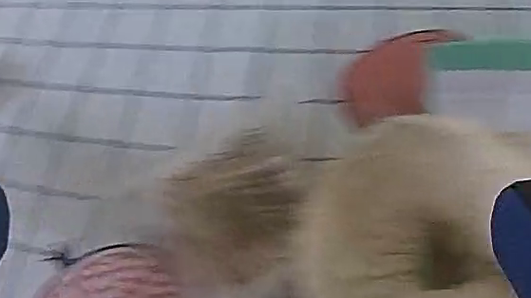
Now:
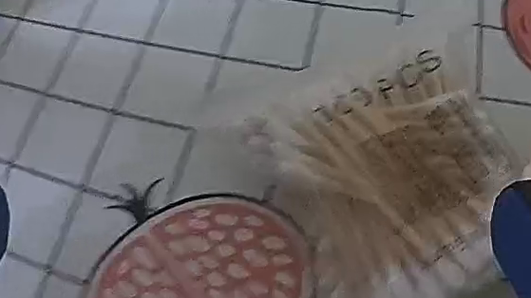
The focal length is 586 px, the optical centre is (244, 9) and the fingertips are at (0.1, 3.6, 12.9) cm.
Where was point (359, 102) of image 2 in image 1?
[207, 169]
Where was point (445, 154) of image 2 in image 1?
[264, 204]
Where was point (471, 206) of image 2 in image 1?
[279, 240]
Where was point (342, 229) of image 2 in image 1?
[200, 262]
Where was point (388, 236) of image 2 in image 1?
[223, 266]
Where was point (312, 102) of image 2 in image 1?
[178, 172]
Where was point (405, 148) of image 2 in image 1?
[233, 201]
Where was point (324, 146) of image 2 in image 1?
[185, 203]
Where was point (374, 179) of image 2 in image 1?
[211, 225]
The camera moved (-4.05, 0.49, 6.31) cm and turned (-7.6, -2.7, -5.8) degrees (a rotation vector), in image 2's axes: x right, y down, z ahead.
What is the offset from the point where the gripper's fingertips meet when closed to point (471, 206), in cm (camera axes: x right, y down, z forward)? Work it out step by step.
In image 1: (279, 240)
Lens distortion: too large to triangulate
Estimated depth ≈ 12.8 cm
Right of the camera ≈ 5.5 cm
Down from the camera ≈ 4.7 cm
Offset = (right, down, depth) − fingertips = (5.5, 4.7, 12.8) − (0.1, 3.6, 12.9) = (5.4, 1.1, -0.1) cm
If I closed now, would that point be between the fingertips? no
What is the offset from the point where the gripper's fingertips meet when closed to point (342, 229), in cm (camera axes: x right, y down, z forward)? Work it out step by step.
In image 1: (200, 262)
Lens distortion: too large to triangulate
Estimated depth ≈ 13.1 cm
Right of the camera ≈ 2.3 cm
Down from the camera ≈ 5.2 cm
Offset = (right, down, depth) − fingertips = (2.3, 5.2, 13.1) − (0.1, 3.6, 12.9) = (2.2, 1.6, 0.2) cm
If I closed now, would that point be between the fingertips? maybe
